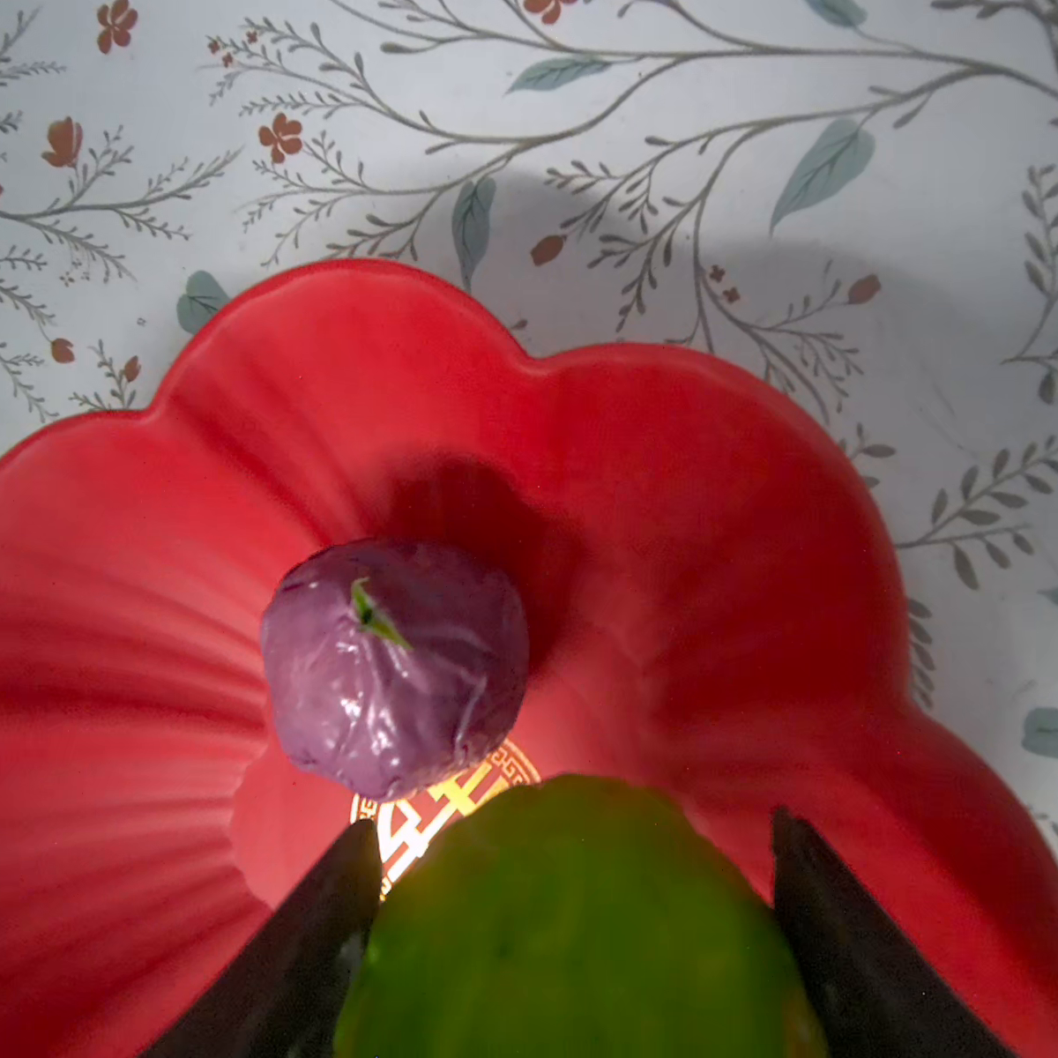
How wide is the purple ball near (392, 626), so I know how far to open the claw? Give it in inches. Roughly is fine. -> Approximately 2 inches.
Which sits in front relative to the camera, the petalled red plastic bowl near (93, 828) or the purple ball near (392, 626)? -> The nearer one is the purple ball.
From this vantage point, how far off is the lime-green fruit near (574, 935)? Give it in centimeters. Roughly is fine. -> It's roughly 7 centimeters from the lens.
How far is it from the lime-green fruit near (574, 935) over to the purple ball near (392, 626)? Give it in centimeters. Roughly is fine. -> I get 6 centimeters.
